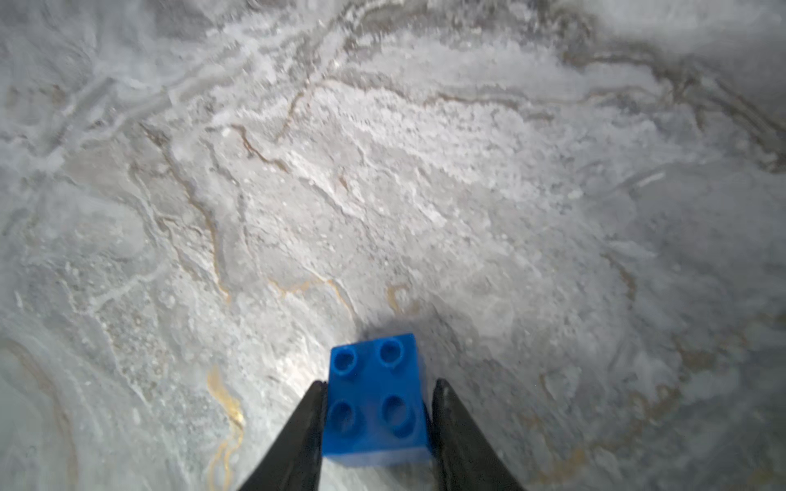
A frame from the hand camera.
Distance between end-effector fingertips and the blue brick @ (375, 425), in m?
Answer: ~0.013 m
